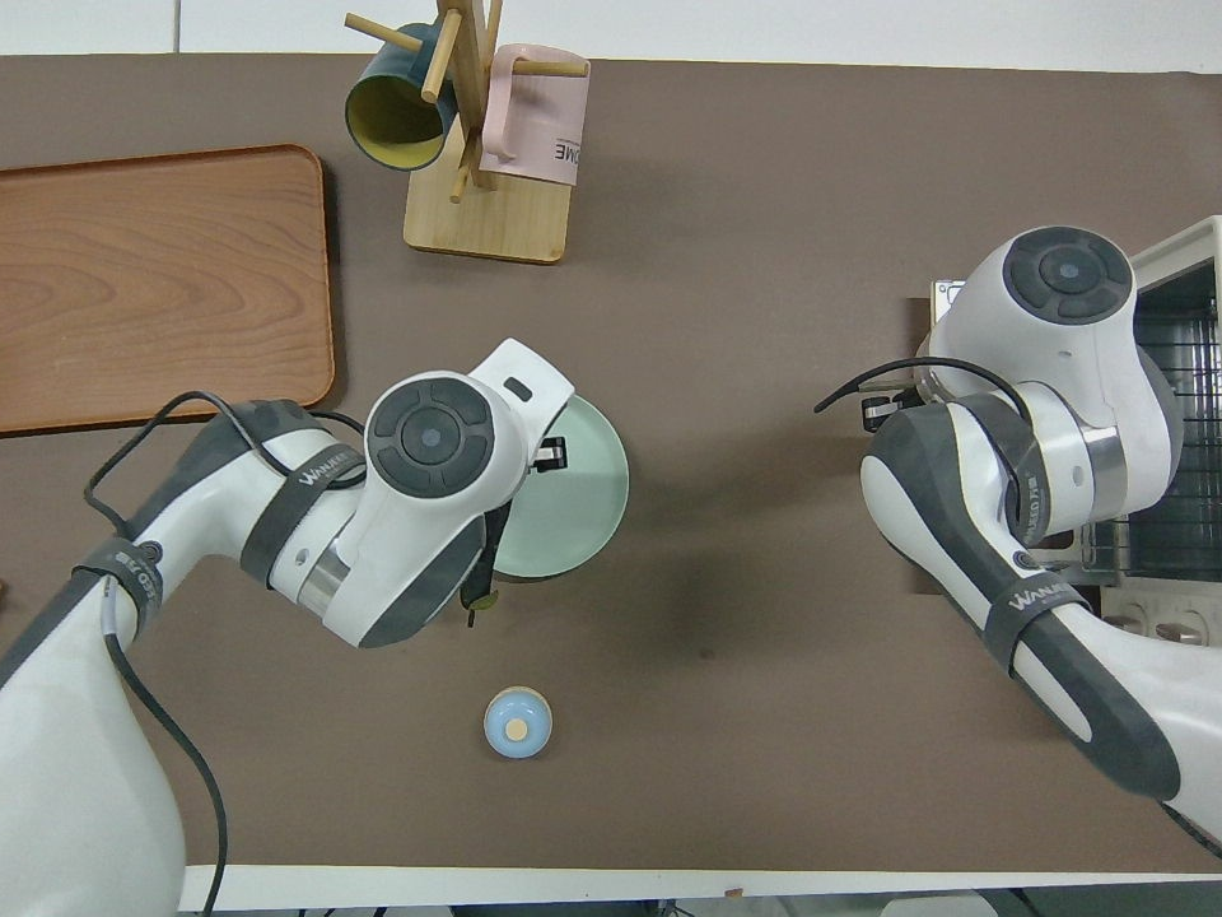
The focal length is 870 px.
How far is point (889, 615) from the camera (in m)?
0.841
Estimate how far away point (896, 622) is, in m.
0.840
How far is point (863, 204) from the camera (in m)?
0.879
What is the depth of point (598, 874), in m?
0.817
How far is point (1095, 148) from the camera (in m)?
0.883
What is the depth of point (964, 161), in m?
0.881
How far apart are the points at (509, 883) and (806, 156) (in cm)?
76.8
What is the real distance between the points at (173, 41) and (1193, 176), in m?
1.042
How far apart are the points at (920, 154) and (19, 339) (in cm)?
91.4
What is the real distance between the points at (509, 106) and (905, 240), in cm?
44.5
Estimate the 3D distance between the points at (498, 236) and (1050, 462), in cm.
53.9
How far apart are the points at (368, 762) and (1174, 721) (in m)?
0.649
